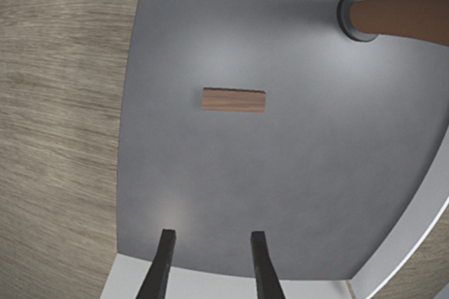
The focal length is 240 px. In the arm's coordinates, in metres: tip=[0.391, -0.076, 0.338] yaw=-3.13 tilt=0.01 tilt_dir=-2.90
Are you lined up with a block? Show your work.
Block: pixel (233, 100)
Spot straight below the gripper: (214, 111)
Gap right in the picture ≈ 0.029 m
Gap up in the picture ≈ 0.025 m
Picture right, in the arm's axes = (cos(yaw), sin(yaw)) = (cos(-3.13), sin(-3.13)) = (-1.000, -0.012)
Picture up, in the arm's axes = (-sin(yaw), cos(yaw)) = (0.012, -1.000)
Move = gap right * picture right + gap up * picture up = 0.029 * (-1.000, -0.012) + 0.025 * (0.012, -1.000) = (-0.029, -0.025) m
New position = tip + move = (0.391, -0.076) + (-0.029, -0.025) = (0.362, -0.101) m
Length of the move = sqrt((-0.029)^2 + (-0.025)^2) = 0.038 m
Lined up (within 0.02 m)? 0.038 >= 0.02, so no
